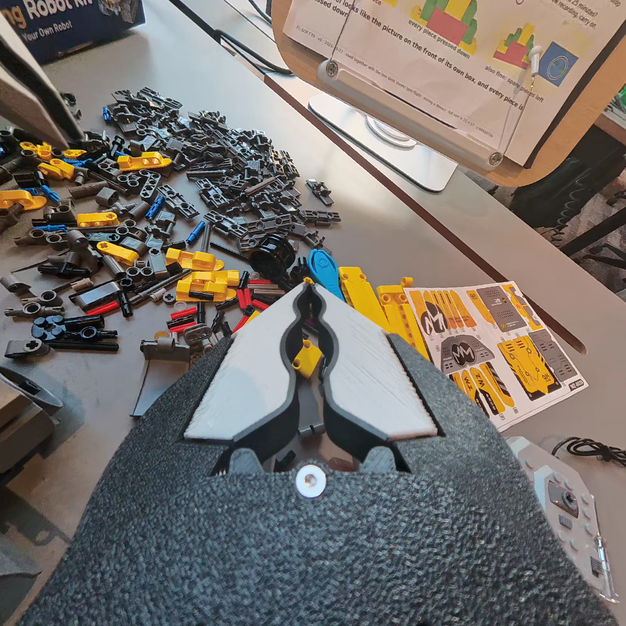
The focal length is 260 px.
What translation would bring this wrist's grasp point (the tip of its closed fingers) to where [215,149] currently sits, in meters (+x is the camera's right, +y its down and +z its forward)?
(-0.090, -0.138, 0.091)

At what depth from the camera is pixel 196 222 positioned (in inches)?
8.47

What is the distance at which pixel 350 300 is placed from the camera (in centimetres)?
21.2

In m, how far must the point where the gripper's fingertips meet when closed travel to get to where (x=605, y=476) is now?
0.292

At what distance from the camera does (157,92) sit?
0.279 meters

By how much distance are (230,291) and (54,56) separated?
0.300 meters

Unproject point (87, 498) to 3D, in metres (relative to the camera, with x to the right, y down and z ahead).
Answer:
(-0.105, 0.086, 0.122)

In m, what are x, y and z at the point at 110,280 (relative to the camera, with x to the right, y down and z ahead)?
(-0.133, -0.021, 0.172)

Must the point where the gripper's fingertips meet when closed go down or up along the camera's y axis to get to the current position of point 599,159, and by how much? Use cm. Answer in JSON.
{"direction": "up", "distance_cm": 63.5}

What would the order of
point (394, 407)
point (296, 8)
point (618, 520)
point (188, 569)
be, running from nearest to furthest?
point (188, 569), point (394, 407), point (618, 520), point (296, 8)

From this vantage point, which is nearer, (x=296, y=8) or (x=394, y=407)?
(x=394, y=407)

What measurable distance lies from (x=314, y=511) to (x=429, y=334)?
190 millimetres

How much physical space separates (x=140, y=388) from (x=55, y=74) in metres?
0.317

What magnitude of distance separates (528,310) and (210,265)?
0.333 metres

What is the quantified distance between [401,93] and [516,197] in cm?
193.5

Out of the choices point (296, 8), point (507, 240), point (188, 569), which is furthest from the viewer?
point (507, 240)

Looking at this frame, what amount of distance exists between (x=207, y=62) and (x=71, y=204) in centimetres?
29.4

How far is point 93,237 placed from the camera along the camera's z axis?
0.177 meters

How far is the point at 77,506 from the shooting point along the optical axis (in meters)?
0.120

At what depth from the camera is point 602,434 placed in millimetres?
239

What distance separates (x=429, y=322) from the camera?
8.64 inches

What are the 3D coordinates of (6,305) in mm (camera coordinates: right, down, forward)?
(-173, -4, 148)

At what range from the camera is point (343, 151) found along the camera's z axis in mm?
336

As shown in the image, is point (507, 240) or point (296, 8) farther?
point (507, 240)

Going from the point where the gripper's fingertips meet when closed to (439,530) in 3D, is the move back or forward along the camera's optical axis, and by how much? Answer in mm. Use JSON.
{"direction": "back", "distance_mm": 108}

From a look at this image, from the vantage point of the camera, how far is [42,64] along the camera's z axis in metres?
0.244
